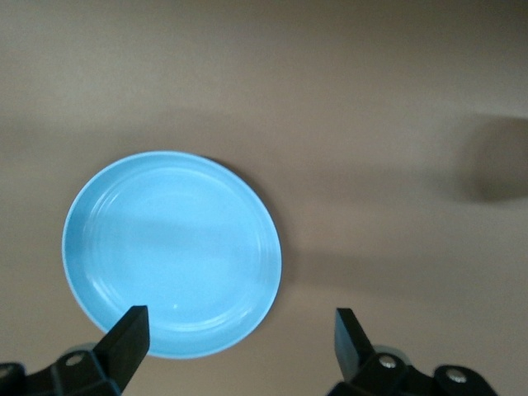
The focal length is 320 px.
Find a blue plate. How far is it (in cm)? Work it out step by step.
Pixel: (167, 233)
Edge pixels: (73, 203), (272, 302)
Size in pixels = √((272 − 73)² + (302 − 203)²) = 222 px
Physical size ≈ 20.1 cm
Distance from the camera = focal length × physical size ÷ size in pixels = 320 × 20.1 ÷ 222 = 29.0 cm
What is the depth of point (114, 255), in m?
0.30
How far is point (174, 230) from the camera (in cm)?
30.0
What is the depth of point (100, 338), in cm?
33.1
